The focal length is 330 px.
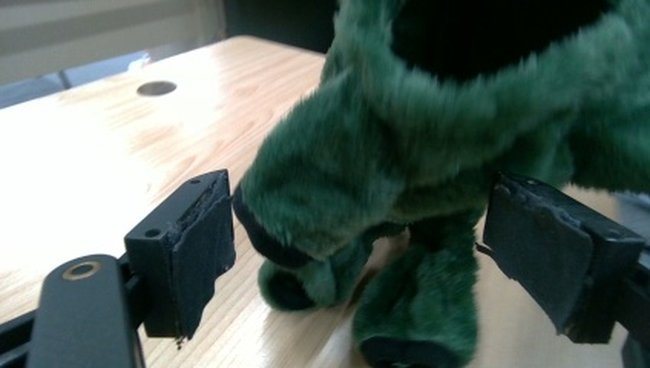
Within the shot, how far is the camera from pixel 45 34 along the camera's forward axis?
38.47 inches

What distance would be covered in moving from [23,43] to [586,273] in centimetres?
135.3

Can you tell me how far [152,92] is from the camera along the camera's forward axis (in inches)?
16.62

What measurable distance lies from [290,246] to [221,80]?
413mm

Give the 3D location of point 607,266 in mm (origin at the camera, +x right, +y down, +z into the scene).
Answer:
(54, 16, 62)

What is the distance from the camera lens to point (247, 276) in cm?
21.2

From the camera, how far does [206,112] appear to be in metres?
0.387

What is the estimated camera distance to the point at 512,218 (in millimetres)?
88

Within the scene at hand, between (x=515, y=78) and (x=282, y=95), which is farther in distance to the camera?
(x=282, y=95)

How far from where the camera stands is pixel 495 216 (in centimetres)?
9.6

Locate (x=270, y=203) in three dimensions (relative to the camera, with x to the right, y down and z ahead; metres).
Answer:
(-0.017, 0.006, 0.108)

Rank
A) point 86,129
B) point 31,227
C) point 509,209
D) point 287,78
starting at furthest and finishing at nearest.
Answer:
point 287,78 > point 86,129 > point 31,227 > point 509,209

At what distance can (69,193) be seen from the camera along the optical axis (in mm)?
263

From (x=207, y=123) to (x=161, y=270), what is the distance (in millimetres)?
326

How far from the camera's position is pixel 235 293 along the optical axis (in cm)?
20.2

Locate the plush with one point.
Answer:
(368,177)

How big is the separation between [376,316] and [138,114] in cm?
34.8

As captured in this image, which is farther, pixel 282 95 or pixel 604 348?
pixel 282 95
